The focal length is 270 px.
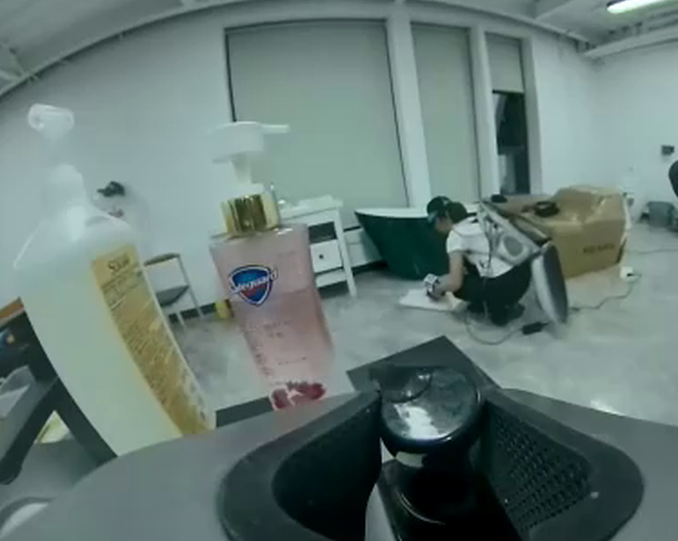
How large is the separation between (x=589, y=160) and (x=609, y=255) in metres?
2.486

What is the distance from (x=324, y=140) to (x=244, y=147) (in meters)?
2.681

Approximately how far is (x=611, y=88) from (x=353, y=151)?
394.7 cm

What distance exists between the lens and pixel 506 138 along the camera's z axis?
2806 mm

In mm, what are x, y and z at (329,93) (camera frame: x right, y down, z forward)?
(-171, -1714, 2469)

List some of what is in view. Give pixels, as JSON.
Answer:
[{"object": "small dark bottle", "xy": [428, 414]}]

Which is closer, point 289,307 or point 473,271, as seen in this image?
point 289,307

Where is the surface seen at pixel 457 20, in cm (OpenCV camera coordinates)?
(110.5, -282.0, 220.9)

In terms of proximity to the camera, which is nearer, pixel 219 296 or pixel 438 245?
pixel 438 245

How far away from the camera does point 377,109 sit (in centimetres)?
257.4

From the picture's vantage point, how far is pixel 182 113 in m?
2.277

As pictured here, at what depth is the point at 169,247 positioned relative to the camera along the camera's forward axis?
2.514 metres

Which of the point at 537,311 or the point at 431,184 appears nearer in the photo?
the point at 537,311

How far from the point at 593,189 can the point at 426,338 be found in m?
1.868

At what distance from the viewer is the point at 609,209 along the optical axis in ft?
4.590

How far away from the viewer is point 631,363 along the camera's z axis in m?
0.798

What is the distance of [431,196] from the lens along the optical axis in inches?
112.83

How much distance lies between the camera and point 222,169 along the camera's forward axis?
246.4cm
